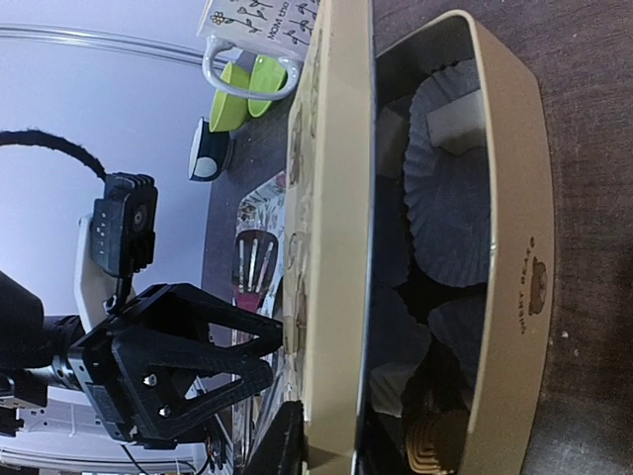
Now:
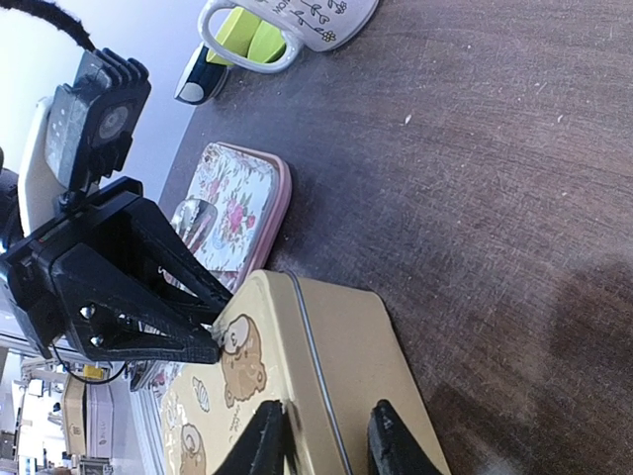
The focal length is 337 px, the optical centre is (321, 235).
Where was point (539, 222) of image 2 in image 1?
[567, 64]
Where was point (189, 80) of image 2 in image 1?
[199, 155]
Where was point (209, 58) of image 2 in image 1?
[212, 128]
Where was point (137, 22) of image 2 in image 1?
[132, 125]
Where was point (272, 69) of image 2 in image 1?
[282, 93]
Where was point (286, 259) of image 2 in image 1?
hidden
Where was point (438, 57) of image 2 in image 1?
[423, 14]
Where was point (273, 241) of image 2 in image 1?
hidden
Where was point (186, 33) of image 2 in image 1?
[180, 124]
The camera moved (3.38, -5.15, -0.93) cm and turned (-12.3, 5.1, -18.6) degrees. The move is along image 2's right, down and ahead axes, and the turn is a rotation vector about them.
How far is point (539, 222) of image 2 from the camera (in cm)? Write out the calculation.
Same point in image 1: (567, 64)
Lens distortion: too large to triangulate
Depth ≈ 10.5 cm
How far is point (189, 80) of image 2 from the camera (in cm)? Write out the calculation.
Same point in image 1: (199, 155)
Lens distortion: too large to triangulate
Depth ≈ 45.0 cm
